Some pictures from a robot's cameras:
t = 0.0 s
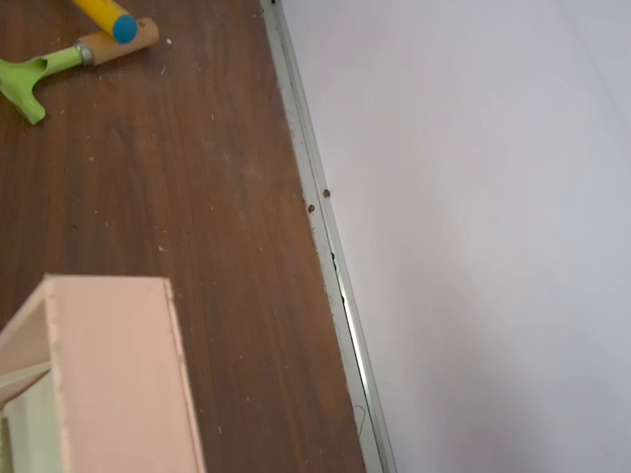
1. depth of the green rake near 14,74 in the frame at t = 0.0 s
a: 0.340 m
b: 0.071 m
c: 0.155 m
a
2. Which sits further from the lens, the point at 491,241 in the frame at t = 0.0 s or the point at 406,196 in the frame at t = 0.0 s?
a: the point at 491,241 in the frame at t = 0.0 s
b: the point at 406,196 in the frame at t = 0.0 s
b
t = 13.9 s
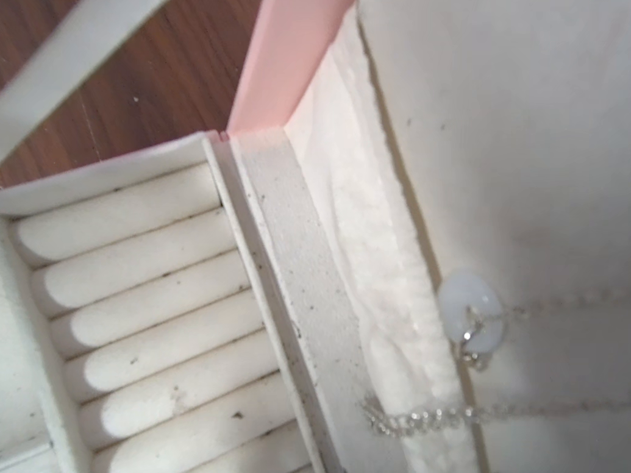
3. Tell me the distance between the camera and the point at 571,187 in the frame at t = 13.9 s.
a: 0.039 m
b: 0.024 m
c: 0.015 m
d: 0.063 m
d
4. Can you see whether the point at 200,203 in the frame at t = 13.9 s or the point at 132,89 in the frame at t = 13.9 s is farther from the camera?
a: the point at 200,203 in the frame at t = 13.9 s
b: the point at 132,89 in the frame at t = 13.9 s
b
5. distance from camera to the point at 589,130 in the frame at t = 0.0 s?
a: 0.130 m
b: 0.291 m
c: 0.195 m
b
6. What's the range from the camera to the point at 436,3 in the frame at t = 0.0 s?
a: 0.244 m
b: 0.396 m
b
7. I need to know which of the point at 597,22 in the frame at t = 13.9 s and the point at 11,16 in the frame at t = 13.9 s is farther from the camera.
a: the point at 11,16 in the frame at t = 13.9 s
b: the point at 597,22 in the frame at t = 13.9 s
a
